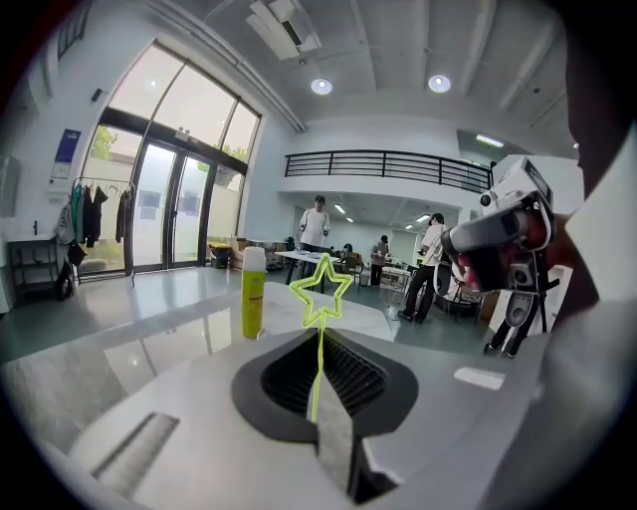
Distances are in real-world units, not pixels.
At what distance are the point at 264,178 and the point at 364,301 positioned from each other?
4.030 metres

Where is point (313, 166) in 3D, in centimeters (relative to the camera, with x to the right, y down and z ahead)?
(-15.7, -265.2, 415.4)

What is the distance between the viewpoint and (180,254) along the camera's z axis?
96.36 inches

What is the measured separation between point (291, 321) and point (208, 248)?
11.776 feet

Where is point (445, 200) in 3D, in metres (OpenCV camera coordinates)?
(2.972, -1.265, 2.789)

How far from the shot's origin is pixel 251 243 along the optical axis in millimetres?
3564

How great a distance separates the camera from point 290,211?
5323mm

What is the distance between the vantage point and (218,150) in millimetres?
2633

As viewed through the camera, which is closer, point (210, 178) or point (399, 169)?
point (210, 178)

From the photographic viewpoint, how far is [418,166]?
3.090m

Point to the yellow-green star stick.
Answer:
(320, 290)

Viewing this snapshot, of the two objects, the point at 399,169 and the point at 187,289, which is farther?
the point at 399,169

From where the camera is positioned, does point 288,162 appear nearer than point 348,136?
No

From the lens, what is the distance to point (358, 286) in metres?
3.443

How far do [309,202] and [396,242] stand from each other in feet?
15.396

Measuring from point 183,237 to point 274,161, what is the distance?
3.228 metres

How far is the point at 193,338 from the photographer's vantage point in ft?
0.948

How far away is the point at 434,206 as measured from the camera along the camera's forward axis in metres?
3.611
